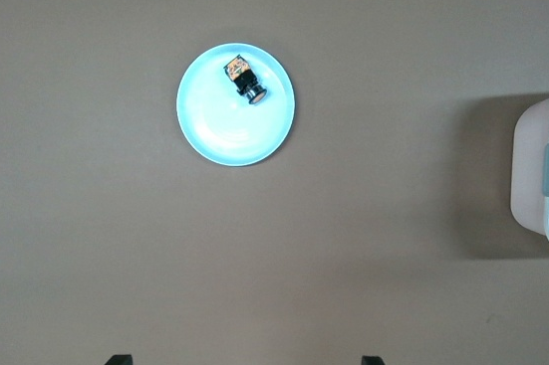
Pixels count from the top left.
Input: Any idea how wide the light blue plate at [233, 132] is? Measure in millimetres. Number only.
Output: 185
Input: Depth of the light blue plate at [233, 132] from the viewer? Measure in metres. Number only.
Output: 0.616
